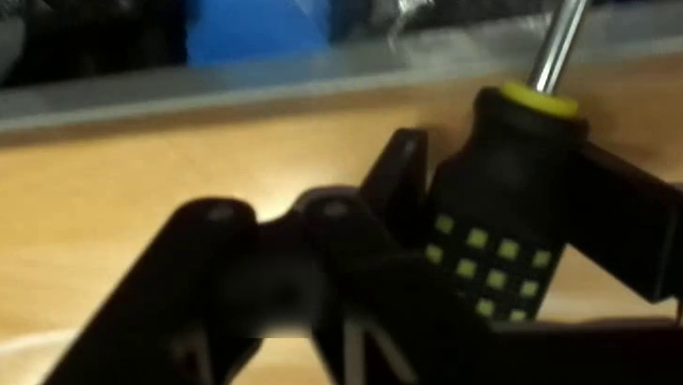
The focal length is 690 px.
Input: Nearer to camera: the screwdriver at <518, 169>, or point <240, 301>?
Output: Of point <240, 301> and the screwdriver at <518, 169>, the one nearer the lens is point <240, 301>.
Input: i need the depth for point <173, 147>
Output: Point <173, 147> sits 19.9 centimeters from the camera.
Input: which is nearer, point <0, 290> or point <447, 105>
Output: When point <0, 290> and point <447, 105> are compared by distance to the camera, the closer is point <447, 105>.
